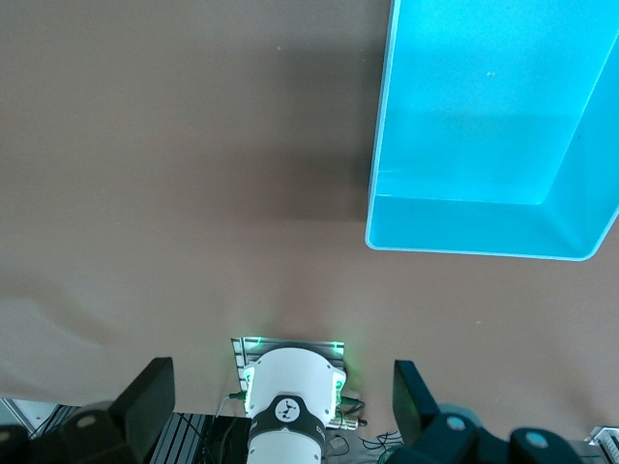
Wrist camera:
Q1. Point the gripper at the turquoise bin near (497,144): going by the camera picture, up or down?
A1. Up

Q2. Operator question: is the turquoise bin on the right of the gripper?
A2. Yes

Q3. Estimate how far from the lens the turquoise bin is. A rough figure will do.
A3. About 42 cm

